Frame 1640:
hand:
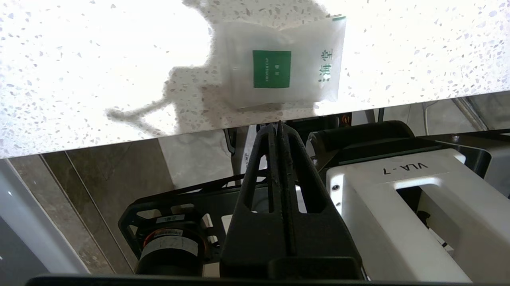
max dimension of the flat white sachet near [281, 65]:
90 millimetres
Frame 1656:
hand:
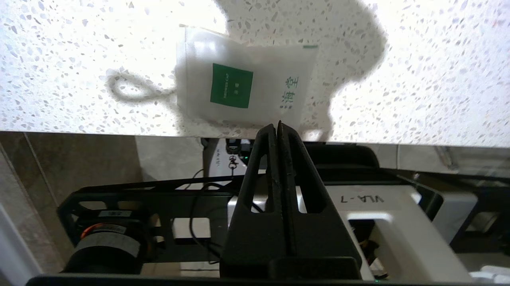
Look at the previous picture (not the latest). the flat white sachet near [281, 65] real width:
54 millimetres
